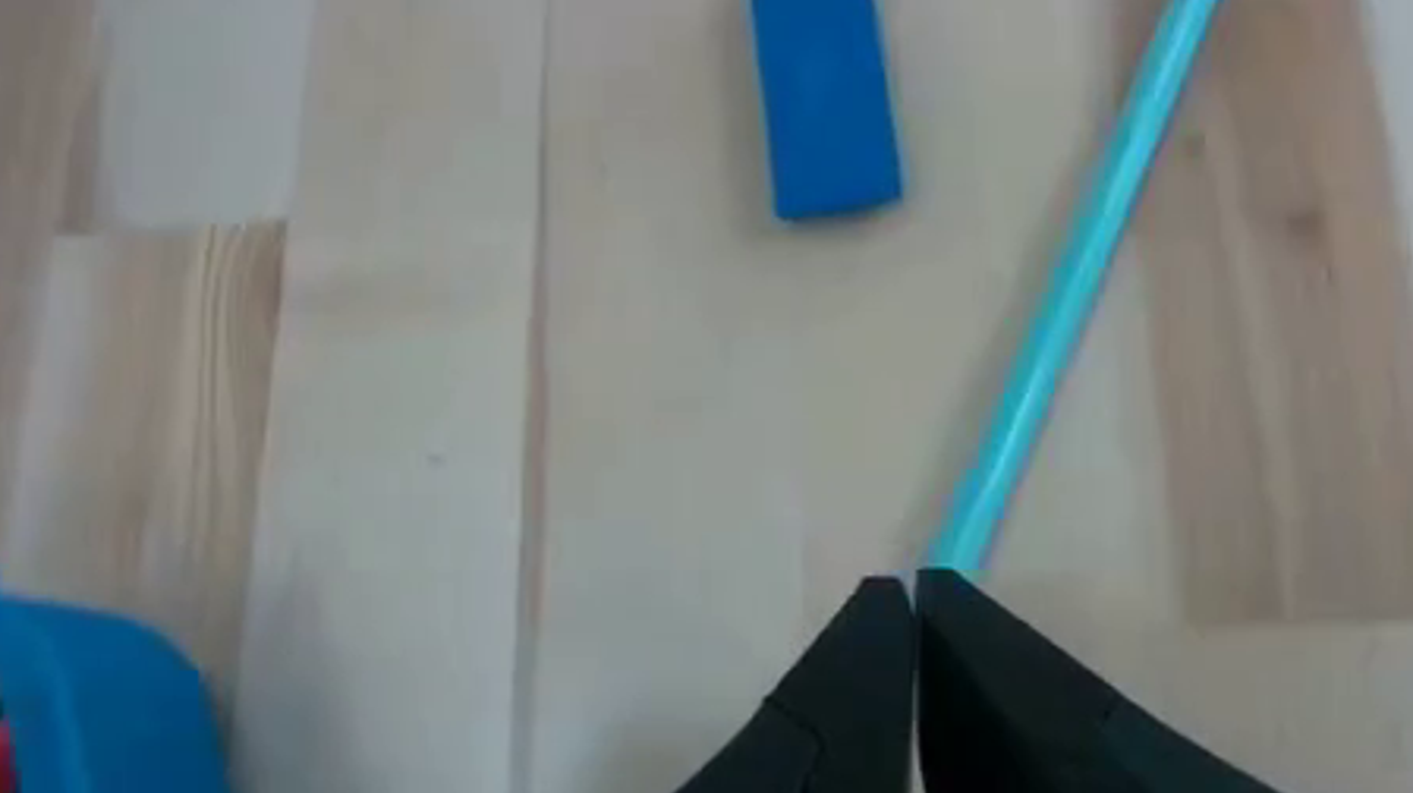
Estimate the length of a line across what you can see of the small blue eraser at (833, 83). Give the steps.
Real size ≈ 1.9 cm
Edges: (762, 93), (884, 76)
Apparent size = √((884 − 762)² + (93 − 76)²) = 123 px
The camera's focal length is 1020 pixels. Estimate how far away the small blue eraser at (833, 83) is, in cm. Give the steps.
Depth = focal length × real size ÷ apparent size = 1020 × 1.9 ÷ 123 = 15.8 cm
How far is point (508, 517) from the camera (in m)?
0.154
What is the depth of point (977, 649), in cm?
8.5
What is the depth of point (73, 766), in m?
0.120
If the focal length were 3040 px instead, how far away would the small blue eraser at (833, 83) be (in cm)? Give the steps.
Depth = focal length × real size ÷ apparent size = 3040 × 1.9 ÷ 123 = 47.0 cm
